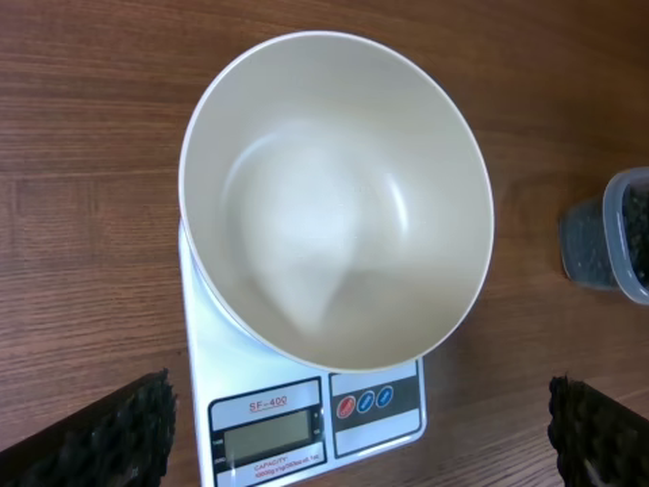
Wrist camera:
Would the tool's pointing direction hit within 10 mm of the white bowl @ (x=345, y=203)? no
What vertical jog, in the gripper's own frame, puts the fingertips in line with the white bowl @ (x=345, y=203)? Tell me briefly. Shift 27 mm down.
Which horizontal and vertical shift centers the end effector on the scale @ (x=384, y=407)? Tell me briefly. Adjust 10 mm right and 157 mm down.
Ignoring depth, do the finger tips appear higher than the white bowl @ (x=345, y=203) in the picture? No.
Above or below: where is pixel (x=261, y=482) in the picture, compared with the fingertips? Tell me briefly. Pixel (x=261, y=482) appears below the fingertips in the picture.
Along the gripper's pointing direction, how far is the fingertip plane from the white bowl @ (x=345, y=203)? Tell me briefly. The white bowl @ (x=345, y=203): 191 mm.
